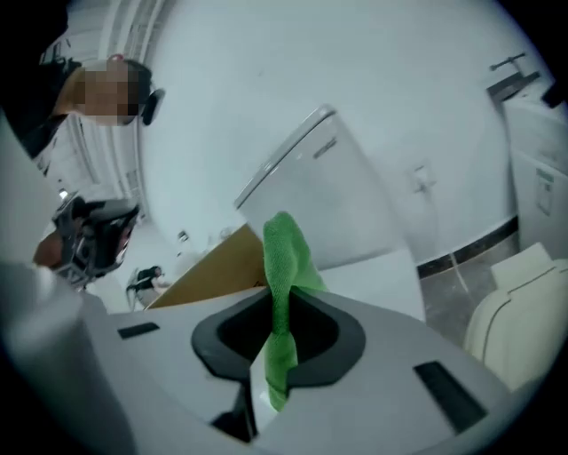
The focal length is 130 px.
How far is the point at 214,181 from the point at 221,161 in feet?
0.50

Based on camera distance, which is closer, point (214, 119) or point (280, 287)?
point (280, 287)

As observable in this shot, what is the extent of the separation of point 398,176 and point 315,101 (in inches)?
13.38

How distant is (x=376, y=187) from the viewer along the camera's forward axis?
0.21 m

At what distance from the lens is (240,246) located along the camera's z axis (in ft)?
1.58

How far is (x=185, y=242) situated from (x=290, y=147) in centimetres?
190.4

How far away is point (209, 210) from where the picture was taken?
0.89m

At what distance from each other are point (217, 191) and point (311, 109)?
0.65 metres

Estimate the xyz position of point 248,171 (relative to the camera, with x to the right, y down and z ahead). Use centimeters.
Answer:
(-15.4, -22.9, 57.5)

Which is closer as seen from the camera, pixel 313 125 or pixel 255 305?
pixel 255 305

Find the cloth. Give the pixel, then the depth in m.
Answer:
[282, 266], 0.100 m

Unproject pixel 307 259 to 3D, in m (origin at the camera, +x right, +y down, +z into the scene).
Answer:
(0.022, 0.033, 0.115)

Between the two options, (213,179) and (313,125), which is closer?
(313,125)

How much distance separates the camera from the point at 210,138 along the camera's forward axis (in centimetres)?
58.5

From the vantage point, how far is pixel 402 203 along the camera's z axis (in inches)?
13.31

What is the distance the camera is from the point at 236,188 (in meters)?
0.67

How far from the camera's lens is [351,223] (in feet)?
0.87

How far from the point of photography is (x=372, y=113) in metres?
0.27
